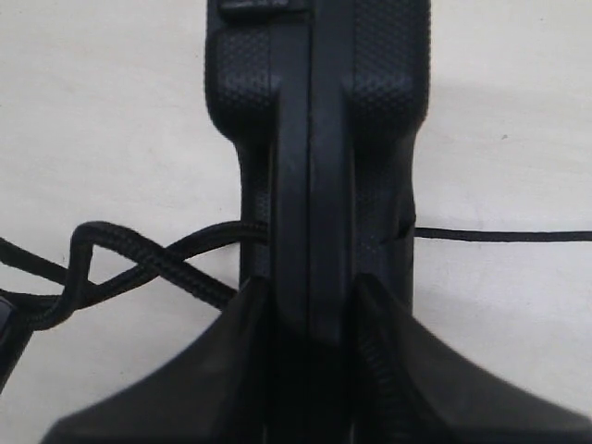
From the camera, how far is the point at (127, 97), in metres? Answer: 0.360
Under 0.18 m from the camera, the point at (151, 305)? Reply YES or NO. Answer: NO
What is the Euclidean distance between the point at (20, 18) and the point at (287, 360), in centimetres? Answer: 40.3
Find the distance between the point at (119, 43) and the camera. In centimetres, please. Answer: 36.5
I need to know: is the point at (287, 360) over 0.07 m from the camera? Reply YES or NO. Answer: YES
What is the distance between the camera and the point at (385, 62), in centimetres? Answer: 11.4
